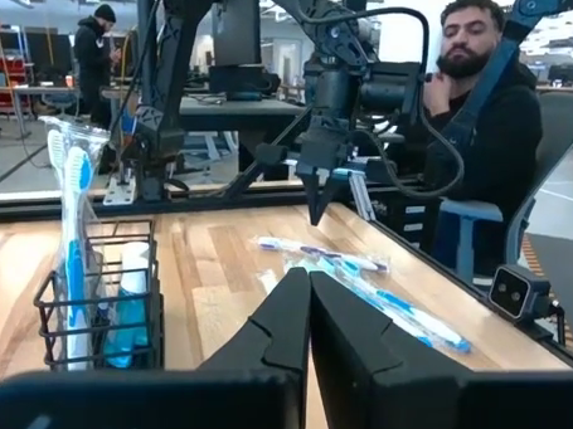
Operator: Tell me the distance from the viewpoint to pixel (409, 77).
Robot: Approx. 472 millimeters.
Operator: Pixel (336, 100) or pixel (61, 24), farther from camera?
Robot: Pixel (61, 24).
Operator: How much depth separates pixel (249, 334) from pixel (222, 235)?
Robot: Approx. 421 millimeters.
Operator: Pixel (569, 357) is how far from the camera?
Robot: Approx. 340 millimeters.
